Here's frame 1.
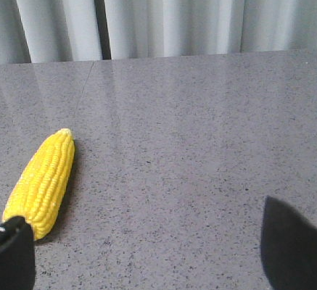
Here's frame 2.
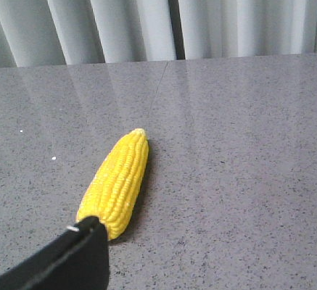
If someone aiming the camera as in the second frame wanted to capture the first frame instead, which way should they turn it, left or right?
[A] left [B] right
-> B
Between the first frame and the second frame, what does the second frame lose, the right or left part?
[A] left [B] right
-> B
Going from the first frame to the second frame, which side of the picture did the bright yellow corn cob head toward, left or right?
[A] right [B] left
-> A
